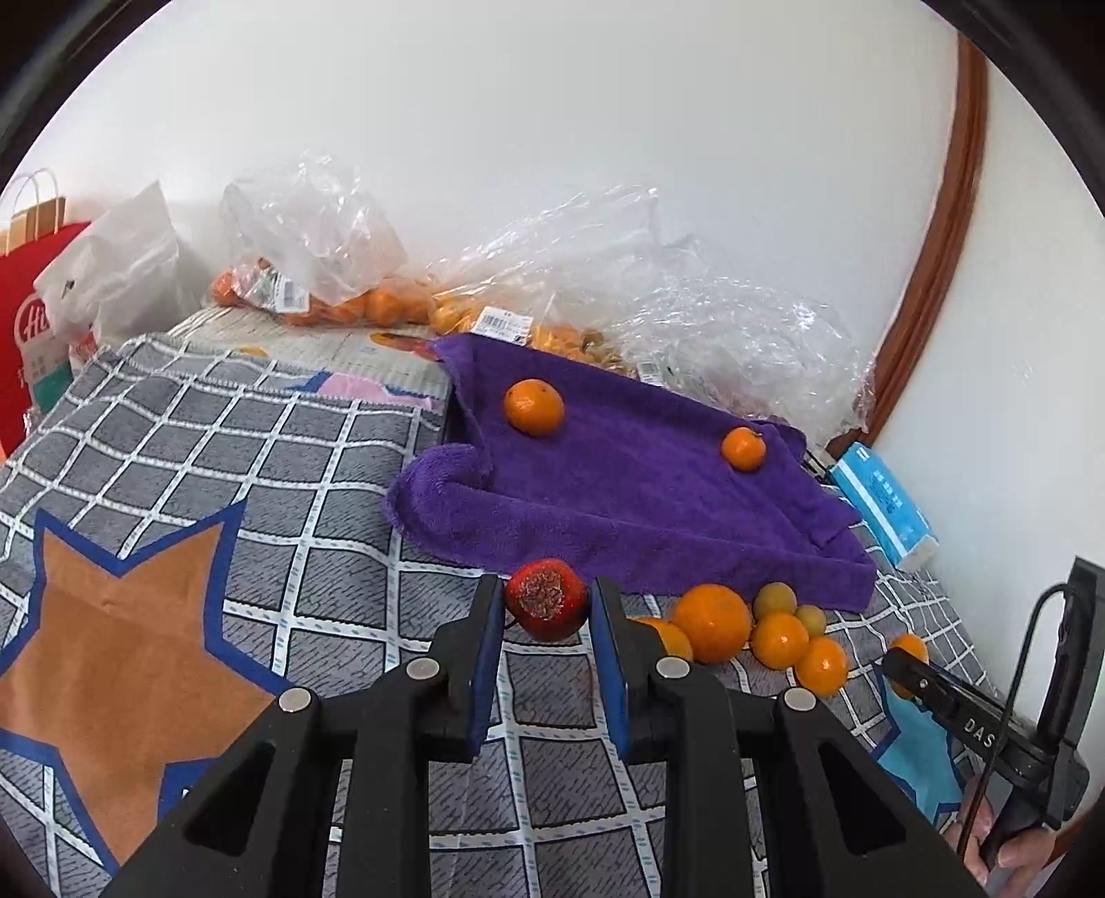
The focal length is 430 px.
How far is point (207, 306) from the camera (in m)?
0.302
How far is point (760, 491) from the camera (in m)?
0.329
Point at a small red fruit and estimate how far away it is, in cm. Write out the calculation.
Pixel: (545, 599)
Edges: (518, 569), (578, 629)
Size in the image = √((578 − 518)² + (629 − 569)²) = 85 px
True size ≈ 2.3 cm
Depth = focal length × true size / size in the image = 430 × 2.3 / 85 = 11.6 cm
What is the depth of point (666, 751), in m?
0.062
